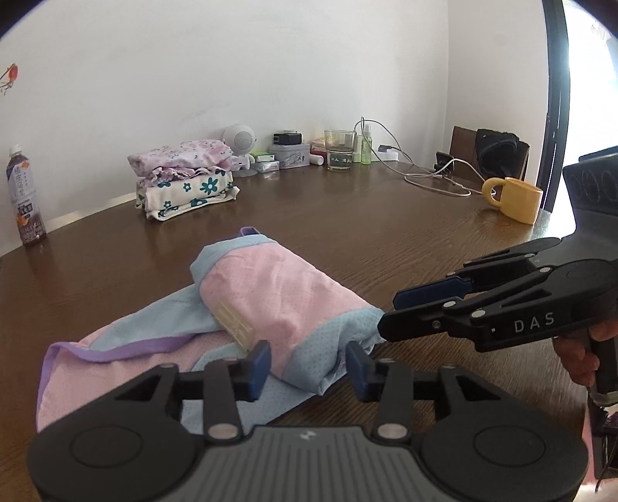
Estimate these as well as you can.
Between pixel (375, 86) and the pink garment at pixel (270, 294), the greater distance from the camera belongs to pixel (375, 86).
In camera coordinates, the yellow mug at pixel (514, 199) has a depth of 48cm.
The distance from the camera to the brown wooden table at pixel (348, 216) is 43cm.
Relative to the camera, pixel (286, 233) sits at a depth of 37cm.
Pixel (203, 78) is at a depth of 54cm.
The 3D distance between pixel (375, 86) and pixel (323, 264) comes to 96cm.
